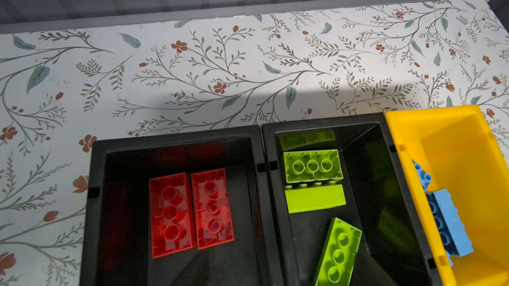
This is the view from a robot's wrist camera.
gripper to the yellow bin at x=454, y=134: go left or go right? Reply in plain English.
Relative to the end effector, the yellow bin at x=454, y=134 falls on the right.
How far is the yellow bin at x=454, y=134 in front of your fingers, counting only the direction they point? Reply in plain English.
For the fingertips to be even with the yellow bin at x=454, y=134, the arm must advance 0.157 m.
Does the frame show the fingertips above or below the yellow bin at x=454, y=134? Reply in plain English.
In the frame, the fingertips are below the yellow bin at x=454, y=134.
